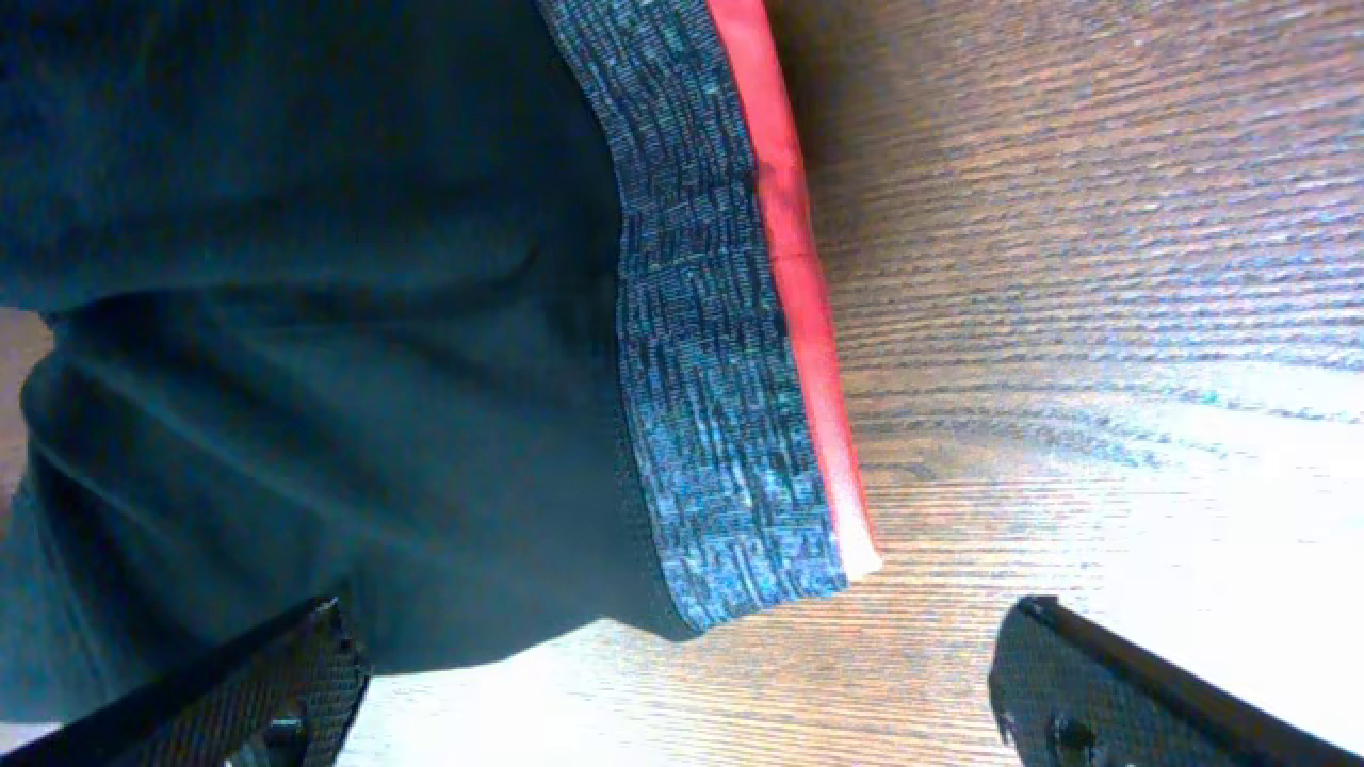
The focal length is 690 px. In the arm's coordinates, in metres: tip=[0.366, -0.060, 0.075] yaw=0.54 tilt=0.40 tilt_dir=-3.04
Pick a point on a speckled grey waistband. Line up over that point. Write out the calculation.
Speckled grey waistband: pixel (727, 461)
Where the gripper would land: (756, 507)
Gap right in the picture ≈ -0.007 m
Gap up in the picture ≈ 0.009 m
Picture right, in the arm's axes = (cos(yaw), sin(yaw)) = (cos(0.54), sin(0.54)) = (0.858, 0.514)
Picture up, in the arm's axes = (-sin(yaw), cos(yaw)) = (-0.514, 0.858)
Move = gap right · picture right + gap up · picture up = -0.007 · (0.858, 0.514) + 0.009 · (-0.514, 0.858) = (-0.011, 0.004) m
Target = tip + move = (0.366, -0.060) + (-0.011, 0.004) = (0.355, -0.056) m
Length of the move = √((-0.011)² + 0.004²) = 0.012 m
Lined up before moving (within 0.02 m)? 0.012 < 0.02, so yes
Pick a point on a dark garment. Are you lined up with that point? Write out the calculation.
Dark garment: pixel (325, 241)
Where the gripper would land: (756, 507)
Gap right in the picture ≈ -0.127 m
Gap up in the picture ≈ 0.046 m
Picture right, in the arm's axes = (cos(yaw), sin(yaw)) = (cos(0.54), sin(0.54)) = (0.858, 0.514)
Picture up, in the arm's axes = (-sin(yaw), cos(yaw)) = (-0.514, 0.858)
Move = gap right · picture right + gap up · picture up = -0.127 · (0.858, 0.514) + 0.046 · (-0.514, 0.858) = (-0.133, -0.026) m
Target = tip + move = (0.366, -0.060) + (-0.133, -0.026) = (0.233, -0.086) m
Length of the move = √((-0.133)² + (-0.026)²) = 0.136 m
Lined up (within 0.02 m)? 0.136 ≥ 0.02, so no
